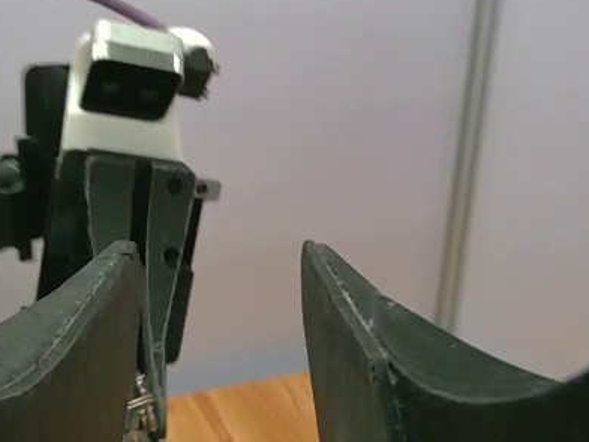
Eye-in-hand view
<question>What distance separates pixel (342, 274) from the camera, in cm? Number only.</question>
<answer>11.9</answer>
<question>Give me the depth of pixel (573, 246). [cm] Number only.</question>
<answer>92.5</answer>
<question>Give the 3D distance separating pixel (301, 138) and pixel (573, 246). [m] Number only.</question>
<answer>0.398</answer>
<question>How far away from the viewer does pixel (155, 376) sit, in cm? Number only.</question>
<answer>25.9</answer>
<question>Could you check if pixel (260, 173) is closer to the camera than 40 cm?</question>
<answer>No</answer>
